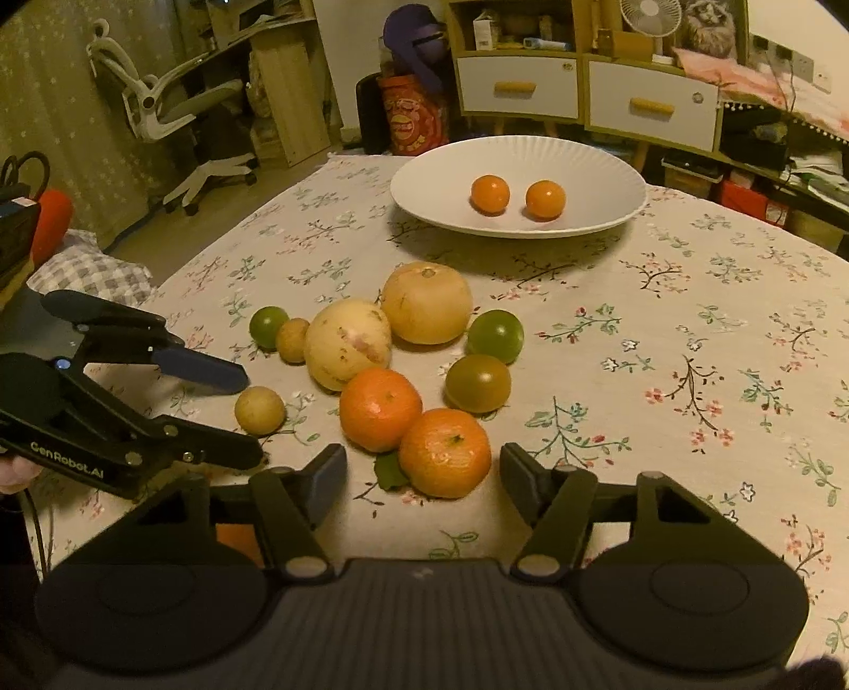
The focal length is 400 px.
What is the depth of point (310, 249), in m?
0.331
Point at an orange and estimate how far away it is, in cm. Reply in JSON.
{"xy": [446, 454], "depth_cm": 15.1}
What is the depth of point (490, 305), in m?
0.247
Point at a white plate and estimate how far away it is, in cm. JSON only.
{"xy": [605, 192], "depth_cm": 28.7}
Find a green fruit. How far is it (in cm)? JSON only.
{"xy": [266, 322], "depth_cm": 23.8}
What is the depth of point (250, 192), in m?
1.517
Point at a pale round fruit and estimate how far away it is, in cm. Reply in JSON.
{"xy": [425, 300], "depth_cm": 20.5}
